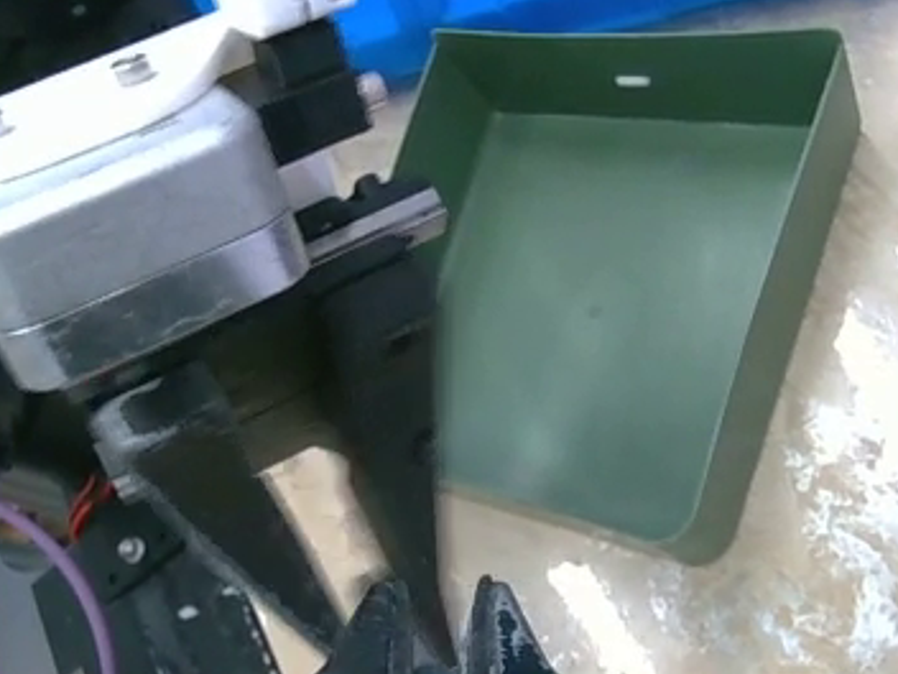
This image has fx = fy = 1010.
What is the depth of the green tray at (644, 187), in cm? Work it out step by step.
Physical span ≈ 20.3 cm
Edge pixels: (517, 506), (663, 35)
Span in the image = √((663 - 517)² + (506 - 35)²) = 493 px
Distance = focal length × physical span / span in the image = 1010 × 20.3 / 493 = 41.6 cm
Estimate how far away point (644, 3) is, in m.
0.44
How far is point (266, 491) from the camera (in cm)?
20.3
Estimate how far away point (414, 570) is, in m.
0.23
